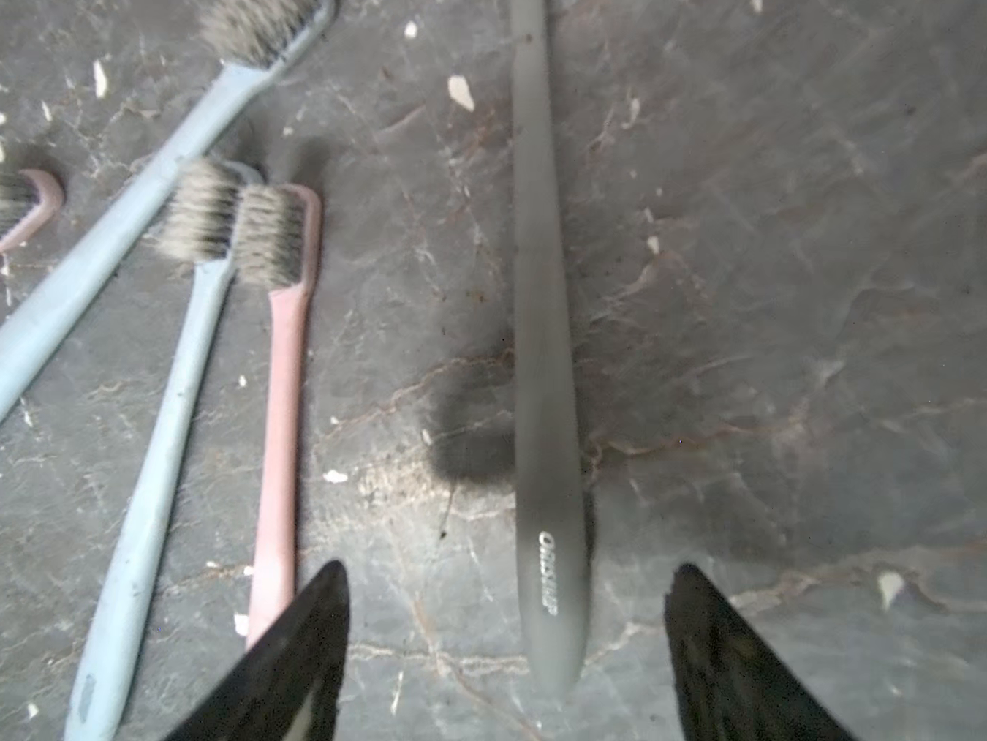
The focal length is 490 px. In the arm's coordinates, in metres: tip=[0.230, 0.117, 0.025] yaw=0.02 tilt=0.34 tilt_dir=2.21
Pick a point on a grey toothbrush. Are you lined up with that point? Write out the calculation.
Grey toothbrush: pixel (554, 572)
Where the gripper would land: (536, 525)
Error right in the image: about 0.005 m
Error up in the image: about -0.010 m
Image right, in the arm's axes = (cos(yaw), sin(yaw)) = (cos(0.02), sin(0.02)) = (1.000, 0.020)
Image up, in the arm's axes = (-sin(yaw), cos(yaw)) = (-0.020, 1.000)
Move = error right * image right + error up * image up = 0.005 * (1.000, 0.020) + (-0.010) * (-0.020, 1.000) = (0.005, -0.010) m
Target = tip + move = (0.230, 0.117) + (0.005, -0.010) = (0.235, 0.107) m
Distance to move = sqrt(0.005^2 + (-0.010)^2) = 0.011 m
Lined up (within 0.02 m)? 0.011 < 0.02, so yes
